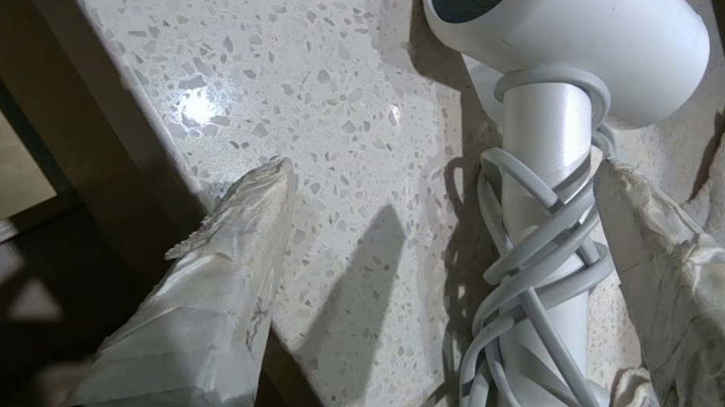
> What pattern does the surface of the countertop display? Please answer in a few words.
Irregular grey speckles
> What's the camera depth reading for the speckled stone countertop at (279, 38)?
roughly 17.3cm
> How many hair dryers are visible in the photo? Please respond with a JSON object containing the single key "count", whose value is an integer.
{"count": 1}
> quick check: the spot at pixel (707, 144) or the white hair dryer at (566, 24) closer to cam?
the white hair dryer at (566, 24)
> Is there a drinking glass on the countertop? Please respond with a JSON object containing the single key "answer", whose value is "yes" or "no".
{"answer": "no"}
